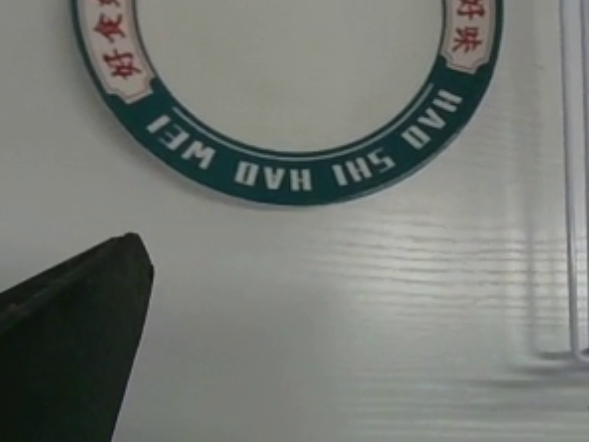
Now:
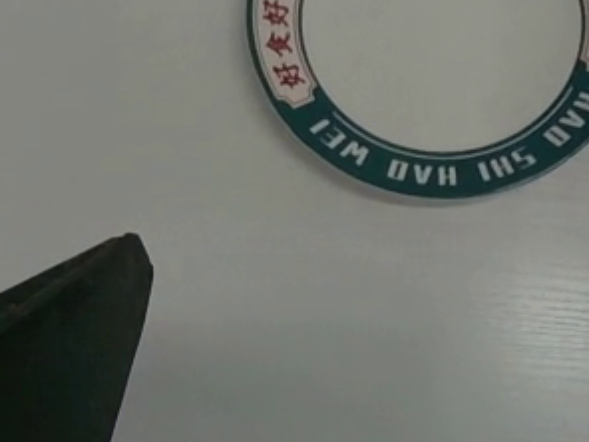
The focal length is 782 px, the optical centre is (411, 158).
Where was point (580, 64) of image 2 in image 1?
[440, 60]
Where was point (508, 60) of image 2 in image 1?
[366, 54]
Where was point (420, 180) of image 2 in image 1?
[272, 184]
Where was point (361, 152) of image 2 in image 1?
[205, 153]
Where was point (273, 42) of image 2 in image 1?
[103, 26]
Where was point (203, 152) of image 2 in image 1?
[19, 150]
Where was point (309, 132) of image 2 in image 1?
[146, 131]
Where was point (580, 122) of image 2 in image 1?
[439, 122]
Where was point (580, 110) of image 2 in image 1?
[439, 109]
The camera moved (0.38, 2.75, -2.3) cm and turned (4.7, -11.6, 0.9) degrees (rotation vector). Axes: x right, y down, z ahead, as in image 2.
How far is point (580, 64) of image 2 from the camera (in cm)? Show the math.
Same point in image 1: (440, 60)
Lens distortion: small
Corrected for the turn = (440, 60) rotated by (-4.7, 11.6, -0.9) degrees = (600, 121)
Parallax in y = 121 − 64 = 57 px
Pixels from centre = 121 − 158 = -37 px
Depth = (focal length × move down − pixels from centre × move ahead) ÷ parallax = (782 × 2.75 − (-37) × (-2.3)) ÷ 57 = (2150.5 − 85.1) ÷ 57 = 2065.4 ÷ 57 = 36.2 cm
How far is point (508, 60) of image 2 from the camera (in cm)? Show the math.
Same point in image 1: (366, 54)
Lens distortion: small
Corrected for the turn = (366, 54) rotated by (-4.7, 11.6, -0.9) degrees = (524, 118)
Parallax in y = 118 − 60 = 58 px
Pixels from centre = 118 − 158 = -40 px
Depth = (focal length × move down − pixels from centre × move ahead) ÷ parallax = (782 × 2.75 − (-40) × (-2.3)) ÷ 58 = (2150.5 − 92) ÷ 58 = 2058.5 ÷ 58 = 35.5 cm
